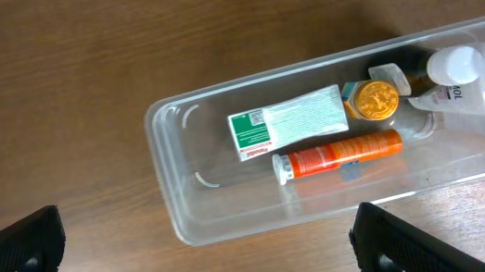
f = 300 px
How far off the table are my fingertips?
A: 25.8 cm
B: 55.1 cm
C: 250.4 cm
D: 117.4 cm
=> A: 25.8 cm
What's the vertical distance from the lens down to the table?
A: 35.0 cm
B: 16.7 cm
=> A: 35.0 cm
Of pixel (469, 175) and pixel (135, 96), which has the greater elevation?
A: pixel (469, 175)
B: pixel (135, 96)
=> A: pixel (469, 175)
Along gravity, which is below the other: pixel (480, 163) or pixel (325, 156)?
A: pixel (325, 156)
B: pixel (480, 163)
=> A: pixel (325, 156)
